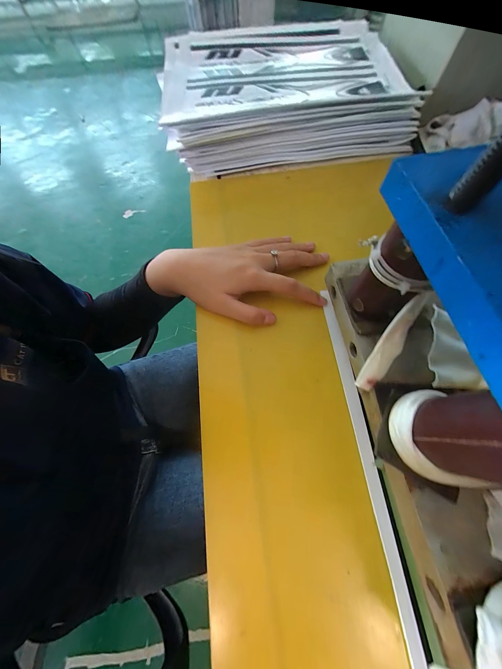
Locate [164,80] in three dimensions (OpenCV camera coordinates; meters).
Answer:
(-0.130, -0.383, 0.334)

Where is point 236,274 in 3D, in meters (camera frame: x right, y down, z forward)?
(-0.014, -0.059, 0.218)

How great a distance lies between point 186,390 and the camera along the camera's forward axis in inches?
17.51

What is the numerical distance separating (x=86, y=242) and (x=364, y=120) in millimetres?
1764

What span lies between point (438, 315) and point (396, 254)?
0.096 metres

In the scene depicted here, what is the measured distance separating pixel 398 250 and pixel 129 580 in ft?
1.753

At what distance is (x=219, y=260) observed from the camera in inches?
8.80

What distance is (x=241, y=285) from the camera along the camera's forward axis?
22.0cm

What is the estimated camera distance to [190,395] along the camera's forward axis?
0.446m

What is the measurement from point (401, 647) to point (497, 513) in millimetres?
111

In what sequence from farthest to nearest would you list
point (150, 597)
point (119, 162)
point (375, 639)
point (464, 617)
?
point (119, 162)
point (150, 597)
point (375, 639)
point (464, 617)

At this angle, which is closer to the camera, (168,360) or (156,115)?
(168,360)

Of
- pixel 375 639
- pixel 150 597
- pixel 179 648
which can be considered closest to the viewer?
pixel 375 639

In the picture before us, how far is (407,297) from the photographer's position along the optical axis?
0.465ft

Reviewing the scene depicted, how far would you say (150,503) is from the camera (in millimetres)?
352

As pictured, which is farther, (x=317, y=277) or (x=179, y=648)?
(x=179, y=648)

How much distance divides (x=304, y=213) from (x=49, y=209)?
6.900ft

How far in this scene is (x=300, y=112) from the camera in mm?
270

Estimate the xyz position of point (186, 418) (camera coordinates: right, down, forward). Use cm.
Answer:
(-13.0, 16.8, 44.5)

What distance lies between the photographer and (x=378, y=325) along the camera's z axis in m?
0.169

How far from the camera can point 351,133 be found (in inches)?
12.17

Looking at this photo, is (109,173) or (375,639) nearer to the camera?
(375,639)

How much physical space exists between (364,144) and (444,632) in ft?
1.602
